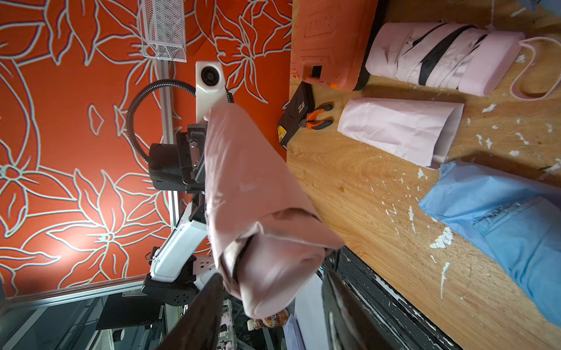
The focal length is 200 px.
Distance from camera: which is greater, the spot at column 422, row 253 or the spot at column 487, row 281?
the spot at column 422, row 253
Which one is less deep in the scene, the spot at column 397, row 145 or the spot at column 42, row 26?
the spot at column 397, row 145
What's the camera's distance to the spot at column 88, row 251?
66.7 cm
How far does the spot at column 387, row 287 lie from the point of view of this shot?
34.7 cm
